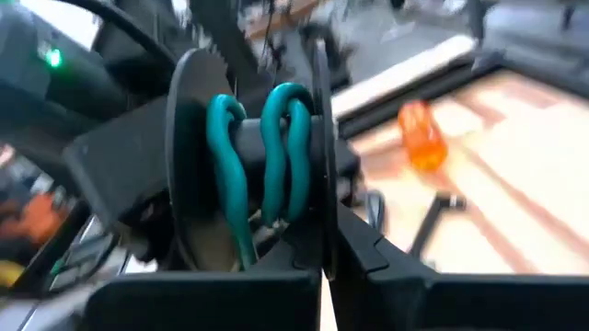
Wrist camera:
Which one is deeper in the image, the surface at 259,197 or the surface at 300,308?
A: the surface at 259,197
B: the surface at 300,308
A
Which one is deeper in the image, the surface at 383,71 or the surface at 249,156?
A: the surface at 249,156
B: the surface at 383,71
B
Which one is deeper in the image, the surface at 570,51 or the surface at 201,242?
A: the surface at 570,51
B: the surface at 201,242
A
Looking at this photo, what's the depth of the surface at 172,151?
A: 5.2 inches
B: 3.1 inches
B
Measure the straight-line distance from the surface at 259,197 to the surface at 249,156.
A: 0.5 inches
B: 1.0 inches
C: 1.7 inches
D: 3.1 inches
A
Estimate the real-world distance between the surface at 201,242 and the surface at 300,308.
A: 3.4 inches
B: 1.7 inches
C: 2.5 inches
D: 4.9 inches
C
Can you estimate how far the surface at 570,51 is from the surface at 383,71?
A: 109.1 inches
B: 70.3 inches
C: 45.3 inches
D: 29.2 inches
C
